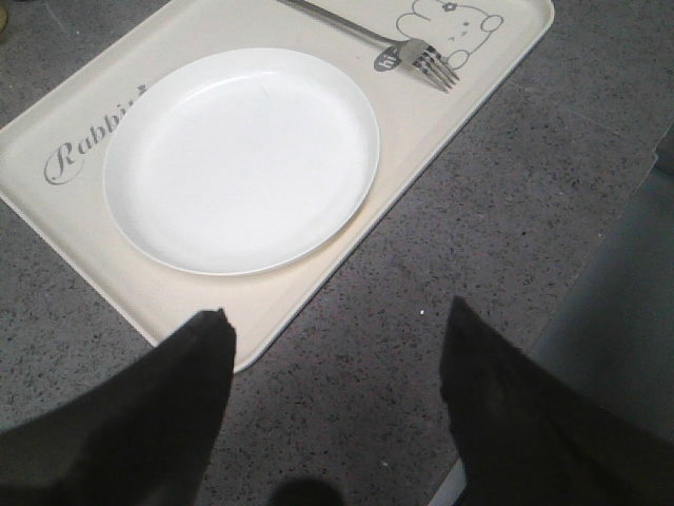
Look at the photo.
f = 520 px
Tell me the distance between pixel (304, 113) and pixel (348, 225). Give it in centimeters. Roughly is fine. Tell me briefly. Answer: distance from pixel (304, 113) to pixel (348, 225) is roughly 10 cm
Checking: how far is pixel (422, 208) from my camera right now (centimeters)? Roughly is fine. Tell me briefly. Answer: The estimated depth of pixel (422, 208) from the camera is 33 cm.
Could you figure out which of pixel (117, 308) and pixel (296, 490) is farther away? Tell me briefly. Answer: Of pixel (117, 308) and pixel (296, 490), the more distant from the viewpoint is pixel (117, 308).
